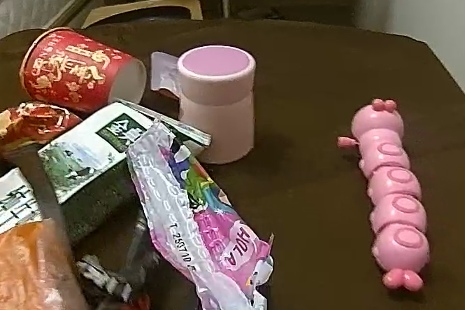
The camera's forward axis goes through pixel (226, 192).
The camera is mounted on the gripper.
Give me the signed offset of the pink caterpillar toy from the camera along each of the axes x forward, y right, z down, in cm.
(21.3, 9.1, 2.9)
